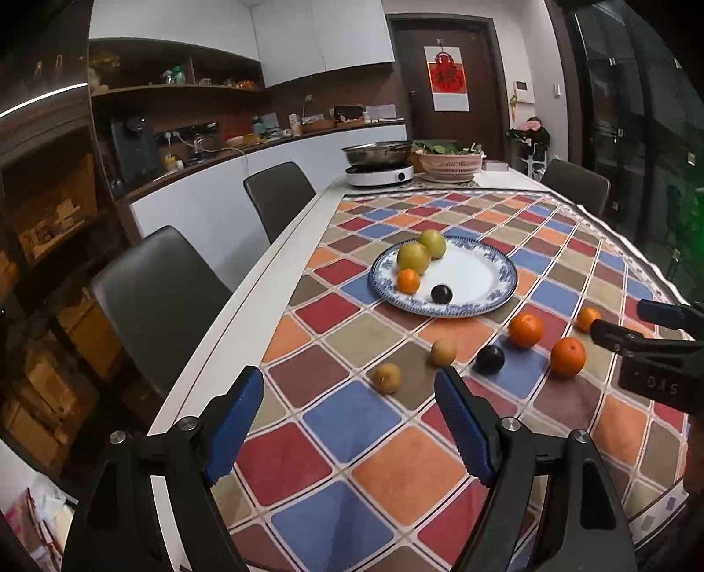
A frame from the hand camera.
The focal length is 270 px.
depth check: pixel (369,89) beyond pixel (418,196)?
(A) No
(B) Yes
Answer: B
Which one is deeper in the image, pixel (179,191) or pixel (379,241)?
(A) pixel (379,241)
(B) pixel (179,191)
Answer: B
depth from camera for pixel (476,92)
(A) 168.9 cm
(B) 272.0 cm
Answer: A
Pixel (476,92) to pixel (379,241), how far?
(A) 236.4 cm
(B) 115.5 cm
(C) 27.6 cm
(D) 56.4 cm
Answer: A
